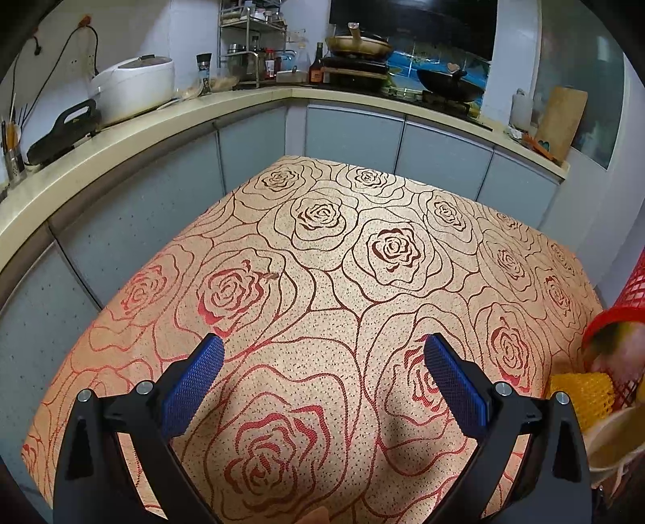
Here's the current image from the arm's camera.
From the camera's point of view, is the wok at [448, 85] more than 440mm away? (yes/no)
yes
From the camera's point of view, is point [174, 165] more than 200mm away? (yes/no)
yes
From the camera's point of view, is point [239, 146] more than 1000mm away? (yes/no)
no
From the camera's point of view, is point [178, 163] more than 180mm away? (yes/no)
yes
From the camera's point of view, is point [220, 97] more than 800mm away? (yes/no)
no
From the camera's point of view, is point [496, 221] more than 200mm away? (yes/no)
yes
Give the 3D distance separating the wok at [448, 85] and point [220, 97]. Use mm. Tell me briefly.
It's about 842mm.
